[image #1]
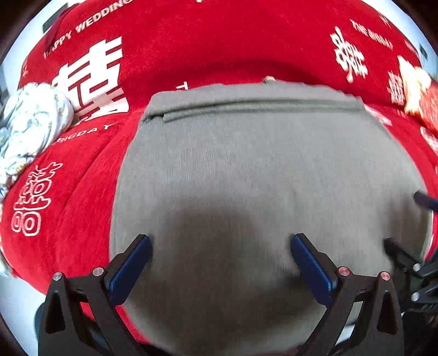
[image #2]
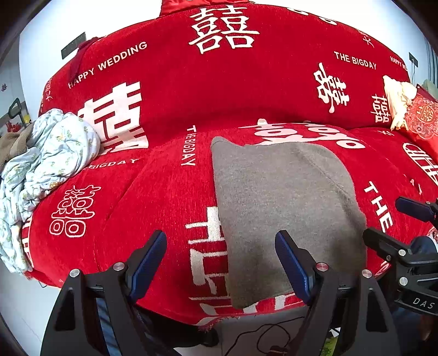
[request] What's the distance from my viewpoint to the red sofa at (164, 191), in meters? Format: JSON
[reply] {"estimate_m": 0.304}
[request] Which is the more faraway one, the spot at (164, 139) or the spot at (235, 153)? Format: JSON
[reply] {"estimate": "spot at (164, 139)"}
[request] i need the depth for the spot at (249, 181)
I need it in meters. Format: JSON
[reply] {"estimate_m": 0.214}
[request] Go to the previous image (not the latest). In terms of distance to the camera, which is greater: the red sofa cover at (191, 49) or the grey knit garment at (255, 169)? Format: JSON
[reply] {"estimate": "red sofa cover"}
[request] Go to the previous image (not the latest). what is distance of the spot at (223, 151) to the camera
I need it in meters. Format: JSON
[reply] {"estimate_m": 0.153}
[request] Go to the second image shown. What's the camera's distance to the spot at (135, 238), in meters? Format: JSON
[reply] {"estimate_m": 0.243}
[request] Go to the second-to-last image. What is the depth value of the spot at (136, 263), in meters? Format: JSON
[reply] {"estimate_m": 0.083}
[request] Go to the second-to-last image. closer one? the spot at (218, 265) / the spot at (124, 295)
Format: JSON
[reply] {"estimate": "spot at (124, 295)"}
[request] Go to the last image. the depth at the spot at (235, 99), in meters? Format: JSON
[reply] {"estimate_m": 0.507}
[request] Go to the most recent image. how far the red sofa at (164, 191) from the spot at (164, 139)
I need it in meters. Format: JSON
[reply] {"estimate_m": 0.368}
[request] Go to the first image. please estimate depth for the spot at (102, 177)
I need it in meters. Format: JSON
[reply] {"estimate_m": 0.161}
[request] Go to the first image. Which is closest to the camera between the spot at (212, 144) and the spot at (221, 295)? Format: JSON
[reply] {"estimate": "spot at (221, 295)"}
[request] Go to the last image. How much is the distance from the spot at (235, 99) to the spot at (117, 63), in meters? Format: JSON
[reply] {"estimate_m": 0.522}
